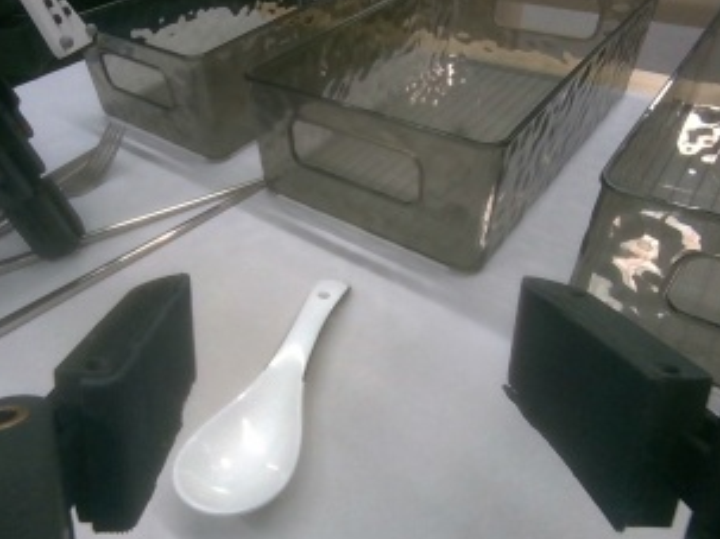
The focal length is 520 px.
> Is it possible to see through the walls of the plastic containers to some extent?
Yes, they are translucent.
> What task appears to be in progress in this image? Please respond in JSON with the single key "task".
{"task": "picking up a utensil, possibly to sort it into a bin"}
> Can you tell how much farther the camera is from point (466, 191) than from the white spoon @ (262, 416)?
0.03 m
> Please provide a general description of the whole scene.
A dark two-fingered gripper is open above a white surface, with a glossy white spoon lying between its fingers. Translucent grey-brown plastic bins with handle cutouts stand behind and to the right. On the left, a metal fork and thin metallic rods or handles lie beside another black object.
